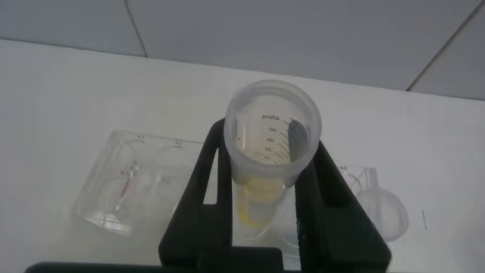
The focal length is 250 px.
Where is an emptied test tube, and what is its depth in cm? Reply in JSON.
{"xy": [273, 121], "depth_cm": 11.1}
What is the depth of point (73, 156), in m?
0.29
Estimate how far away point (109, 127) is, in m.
0.32
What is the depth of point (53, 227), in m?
0.25
